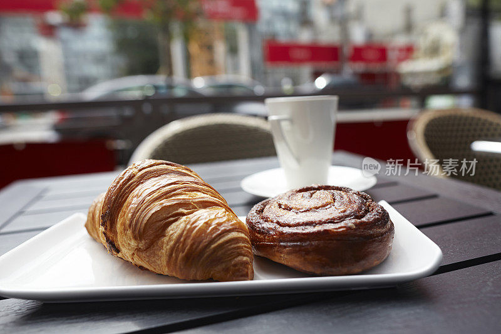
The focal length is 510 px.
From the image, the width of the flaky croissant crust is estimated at 75 millimetres.
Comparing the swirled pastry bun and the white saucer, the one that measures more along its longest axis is the white saucer.
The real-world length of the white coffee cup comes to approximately 100 millimetres.
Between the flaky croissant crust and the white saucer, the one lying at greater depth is the white saucer.
